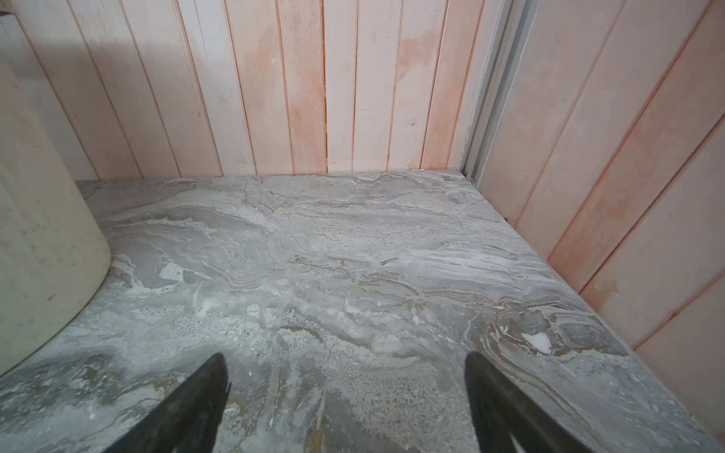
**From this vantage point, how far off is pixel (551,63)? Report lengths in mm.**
337 millimeters

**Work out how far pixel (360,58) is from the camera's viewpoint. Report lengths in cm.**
40.7 centimeters

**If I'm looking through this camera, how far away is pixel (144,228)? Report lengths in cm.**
33.1 centimeters

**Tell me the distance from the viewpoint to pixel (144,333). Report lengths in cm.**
21.8 centimeters

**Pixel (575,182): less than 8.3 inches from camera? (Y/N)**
N

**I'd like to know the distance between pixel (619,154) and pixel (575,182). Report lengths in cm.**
5.3 centimeters

